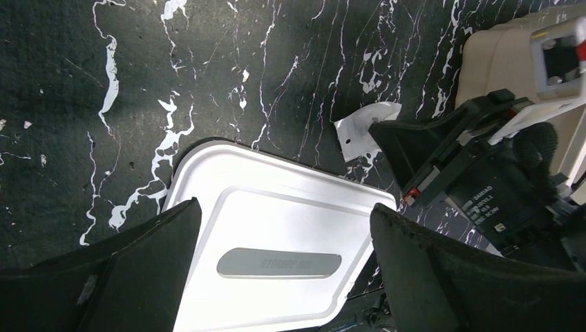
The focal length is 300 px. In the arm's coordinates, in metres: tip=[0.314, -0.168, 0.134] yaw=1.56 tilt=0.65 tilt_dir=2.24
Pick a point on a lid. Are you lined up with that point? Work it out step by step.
Lid: pixel (283, 248)
Where the gripper would land if lowered vertically: (210, 132)
Error right in the image ≈ 0.057 m
Error up in the image ≈ -0.136 m
Image right, in the arm's axes = (cos(yaw), sin(yaw)) = (cos(1.56), sin(1.56)) = (0.011, 1.000)
Image up, in the arm's axes = (-sin(yaw), cos(yaw)) = (-1.000, 0.011)
Move = error right · image right + error up · image up = 0.057 · (0.011, 1.000) + (-0.136) · (-1.000, 0.011) = (0.137, 0.056) m
Target = tip + move = (0.314, -0.168) + (0.137, 0.056) = (0.451, -0.112) m
Distance to move = √(0.137² + 0.056²) = 0.148 m
Lined up (within 0.02 m)? 0.148 ≥ 0.02, so no
